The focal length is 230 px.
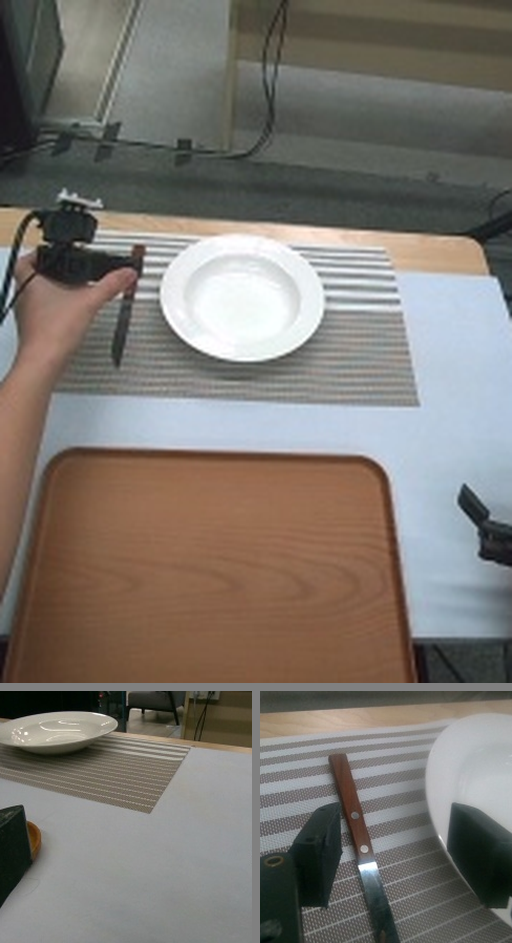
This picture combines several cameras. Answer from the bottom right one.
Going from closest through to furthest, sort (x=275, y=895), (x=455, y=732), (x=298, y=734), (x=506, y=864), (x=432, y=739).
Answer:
(x=275, y=895) < (x=506, y=864) < (x=455, y=732) < (x=298, y=734) < (x=432, y=739)

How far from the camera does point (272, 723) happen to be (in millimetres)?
229

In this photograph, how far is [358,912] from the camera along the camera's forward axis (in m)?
0.15

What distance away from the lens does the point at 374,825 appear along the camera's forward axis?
18.5 cm

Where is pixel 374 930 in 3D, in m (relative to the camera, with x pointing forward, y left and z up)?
(0.151, 0.008, -0.076)

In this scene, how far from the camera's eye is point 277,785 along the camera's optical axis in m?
0.18

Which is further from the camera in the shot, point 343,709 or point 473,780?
point 343,709

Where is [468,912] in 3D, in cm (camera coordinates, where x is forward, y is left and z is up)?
(17.4, -6.2, -7.1)

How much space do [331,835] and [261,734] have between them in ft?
0.62

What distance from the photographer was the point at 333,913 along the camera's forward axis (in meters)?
0.15

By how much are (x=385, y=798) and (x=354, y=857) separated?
0.195 feet

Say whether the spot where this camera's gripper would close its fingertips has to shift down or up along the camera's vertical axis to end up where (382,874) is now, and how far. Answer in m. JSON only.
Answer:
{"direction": "down", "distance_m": 0.040}

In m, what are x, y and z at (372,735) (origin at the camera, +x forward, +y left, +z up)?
(0.250, 0.015, 0.089)

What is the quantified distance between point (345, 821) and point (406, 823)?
51 mm

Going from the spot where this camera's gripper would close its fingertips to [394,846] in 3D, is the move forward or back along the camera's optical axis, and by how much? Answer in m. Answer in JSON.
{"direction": "forward", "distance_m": 0.069}

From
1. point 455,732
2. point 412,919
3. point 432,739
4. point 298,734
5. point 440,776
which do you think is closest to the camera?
point 412,919

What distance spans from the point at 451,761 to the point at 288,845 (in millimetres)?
147

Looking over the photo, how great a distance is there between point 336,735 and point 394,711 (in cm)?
9.1

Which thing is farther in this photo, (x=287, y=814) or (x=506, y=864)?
(x=287, y=814)

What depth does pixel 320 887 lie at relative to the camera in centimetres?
7.6

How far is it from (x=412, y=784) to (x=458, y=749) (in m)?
0.05

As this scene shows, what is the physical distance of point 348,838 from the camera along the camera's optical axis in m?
0.17

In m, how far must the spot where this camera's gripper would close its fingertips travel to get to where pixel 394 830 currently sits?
0.08

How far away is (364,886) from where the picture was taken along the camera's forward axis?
0.524ft

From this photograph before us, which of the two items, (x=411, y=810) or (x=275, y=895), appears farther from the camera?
(x=411, y=810)

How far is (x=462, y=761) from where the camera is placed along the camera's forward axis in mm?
206

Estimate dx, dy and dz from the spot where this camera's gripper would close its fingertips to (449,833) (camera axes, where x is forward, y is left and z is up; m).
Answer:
(-0.005, -0.026, -0.005)
